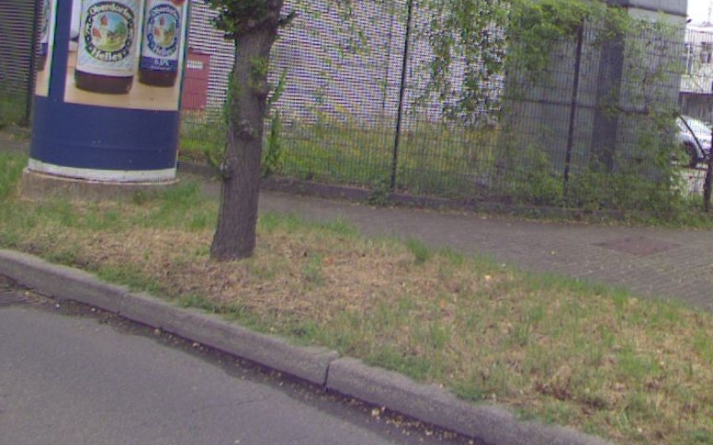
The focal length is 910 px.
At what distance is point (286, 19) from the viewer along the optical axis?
21.8 feet

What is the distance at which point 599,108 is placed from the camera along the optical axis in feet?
38.3

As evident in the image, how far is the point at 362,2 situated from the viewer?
11535 mm

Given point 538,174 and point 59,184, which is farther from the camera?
point 538,174

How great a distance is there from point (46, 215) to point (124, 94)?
1.39m

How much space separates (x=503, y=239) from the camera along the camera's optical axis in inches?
390

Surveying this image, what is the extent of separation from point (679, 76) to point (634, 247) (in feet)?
10.7

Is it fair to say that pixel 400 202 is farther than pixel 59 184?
Yes

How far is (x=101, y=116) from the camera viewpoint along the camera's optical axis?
9114mm

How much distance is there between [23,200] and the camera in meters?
9.04

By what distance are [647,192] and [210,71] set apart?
400 inches

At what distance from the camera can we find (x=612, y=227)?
11.5 meters

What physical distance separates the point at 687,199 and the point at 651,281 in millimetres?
5063

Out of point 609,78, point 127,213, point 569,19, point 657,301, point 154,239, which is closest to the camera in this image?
point 657,301

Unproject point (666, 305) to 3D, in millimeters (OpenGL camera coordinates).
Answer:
(2459, -651, -7004)

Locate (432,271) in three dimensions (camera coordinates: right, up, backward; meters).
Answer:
(0.61, -0.37, -7.28)

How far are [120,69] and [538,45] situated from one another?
16.6 ft

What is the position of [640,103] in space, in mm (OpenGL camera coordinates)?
(3831, 1540, -11776)

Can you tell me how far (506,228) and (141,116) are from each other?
4.17 m

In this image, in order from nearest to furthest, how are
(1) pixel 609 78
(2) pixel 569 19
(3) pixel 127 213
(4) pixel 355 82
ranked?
(3) pixel 127 213, (2) pixel 569 19, (1) pixel 609 78, (4) pixel 355 82

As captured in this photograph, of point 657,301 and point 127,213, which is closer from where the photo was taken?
point 657,301

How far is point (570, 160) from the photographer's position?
11664 millimetres

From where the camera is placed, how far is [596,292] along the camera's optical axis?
6908mm
